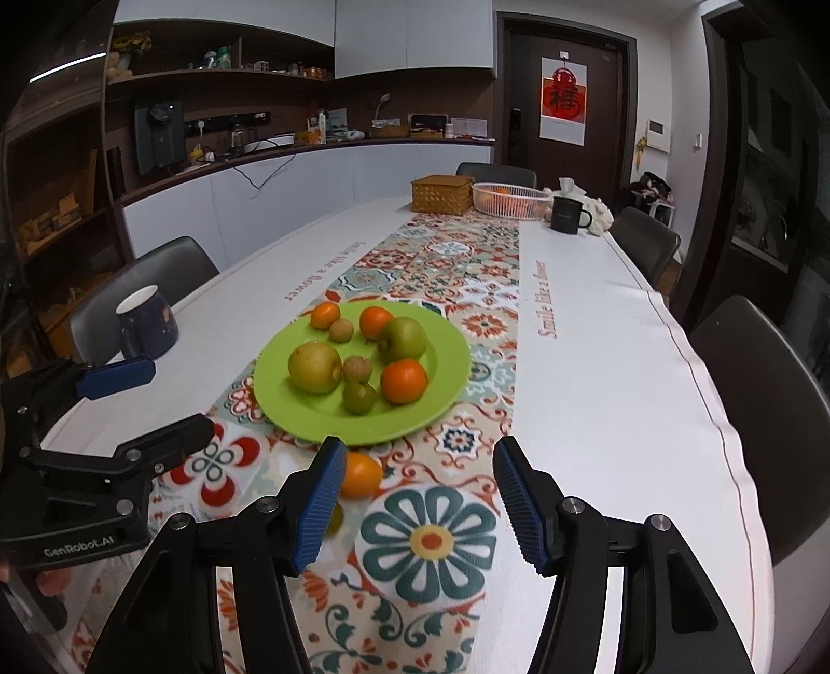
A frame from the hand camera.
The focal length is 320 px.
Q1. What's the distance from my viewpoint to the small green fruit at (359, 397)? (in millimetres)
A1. 263 mm

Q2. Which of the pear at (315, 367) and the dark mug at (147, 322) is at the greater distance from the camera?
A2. the dark mug

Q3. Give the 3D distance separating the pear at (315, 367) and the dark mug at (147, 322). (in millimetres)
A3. 290 mm

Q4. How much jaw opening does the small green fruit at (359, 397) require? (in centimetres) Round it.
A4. 3 cm

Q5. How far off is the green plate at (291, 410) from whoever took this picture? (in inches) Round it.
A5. 10 in

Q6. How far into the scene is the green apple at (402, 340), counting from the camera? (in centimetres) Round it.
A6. 30 cm

